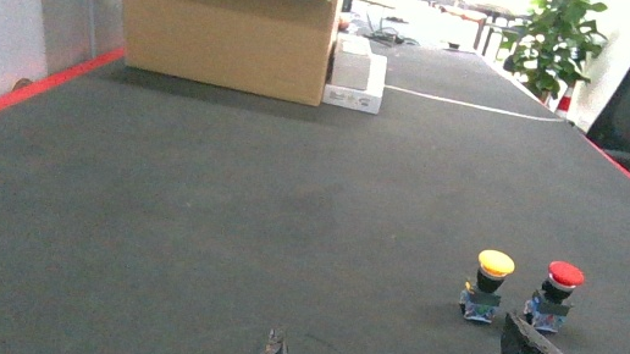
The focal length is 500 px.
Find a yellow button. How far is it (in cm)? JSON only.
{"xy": [497, 264], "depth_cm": 52.5}
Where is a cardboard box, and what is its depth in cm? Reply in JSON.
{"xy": [366, 100], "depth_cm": 118.4}
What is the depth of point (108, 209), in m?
0.617
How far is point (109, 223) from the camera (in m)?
0.591
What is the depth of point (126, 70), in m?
1.106
